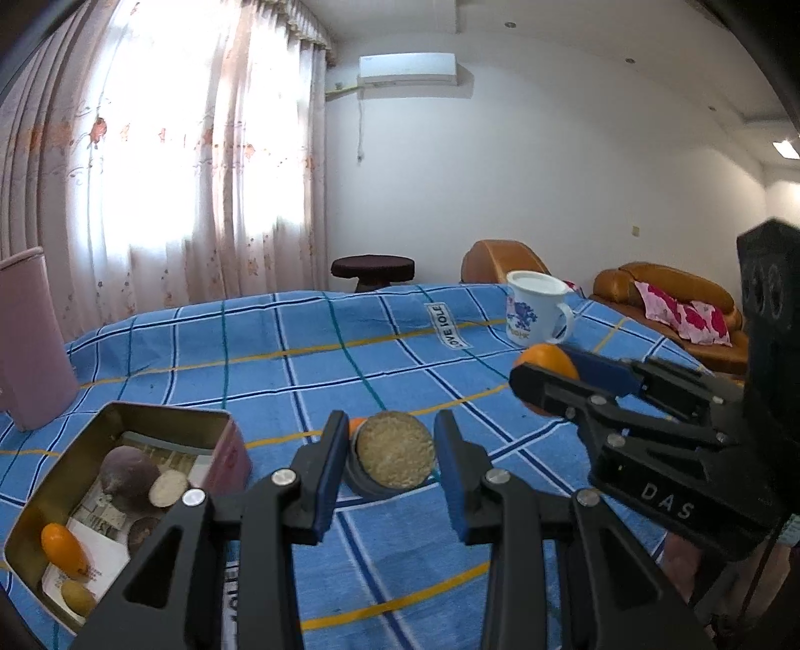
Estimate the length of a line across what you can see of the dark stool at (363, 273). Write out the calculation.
Physical size: about 55.6 cm
Endpoints: (335, 276), (414, 268)
Size in pixels = sqrt((414 - 335)^2 + (276 - 268)^2) = 79 px
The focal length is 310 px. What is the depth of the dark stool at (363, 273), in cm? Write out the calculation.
Depth = focal length * physical size / size in pixels = 310 * 55.6 / 79 = 218.2 cm
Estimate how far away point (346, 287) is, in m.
2.522
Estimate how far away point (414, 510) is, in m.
0.181
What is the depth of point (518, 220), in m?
2.245
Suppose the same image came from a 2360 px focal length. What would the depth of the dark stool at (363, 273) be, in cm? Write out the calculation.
Depth = focal length * physical size / size in pixels = 2360 * 55.6 / 79 = 1661.0 cm
